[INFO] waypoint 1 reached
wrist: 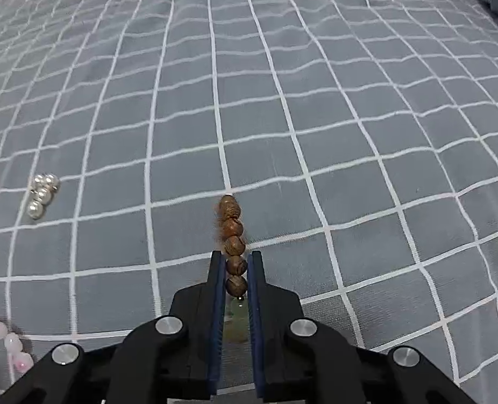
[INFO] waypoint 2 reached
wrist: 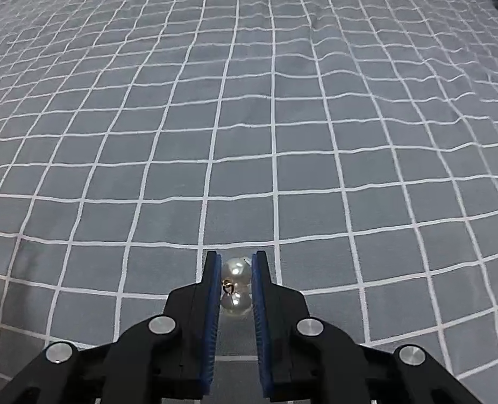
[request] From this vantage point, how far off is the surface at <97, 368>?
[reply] 6.3 centimetres
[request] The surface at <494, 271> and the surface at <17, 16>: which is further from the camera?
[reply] the surface at <17, 16>
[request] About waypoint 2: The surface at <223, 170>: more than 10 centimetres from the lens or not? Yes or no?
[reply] yes
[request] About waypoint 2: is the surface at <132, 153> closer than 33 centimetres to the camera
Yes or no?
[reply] yes
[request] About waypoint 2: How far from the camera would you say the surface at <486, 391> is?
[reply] 14.3 centimetres
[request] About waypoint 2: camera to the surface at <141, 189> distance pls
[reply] 24.0 centimetres
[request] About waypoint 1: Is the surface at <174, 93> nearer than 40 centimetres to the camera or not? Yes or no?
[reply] yes
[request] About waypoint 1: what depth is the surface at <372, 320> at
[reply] 15.6 centimetres
